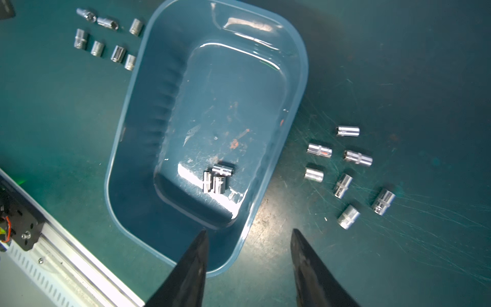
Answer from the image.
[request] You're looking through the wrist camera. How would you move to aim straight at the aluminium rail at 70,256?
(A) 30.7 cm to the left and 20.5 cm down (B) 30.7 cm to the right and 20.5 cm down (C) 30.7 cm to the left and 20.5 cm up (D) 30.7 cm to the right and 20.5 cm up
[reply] (A) 30.7 cm to the left and 20.5 cm down
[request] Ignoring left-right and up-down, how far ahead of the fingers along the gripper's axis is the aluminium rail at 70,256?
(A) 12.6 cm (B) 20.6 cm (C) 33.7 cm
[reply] (A) 12.6 cm
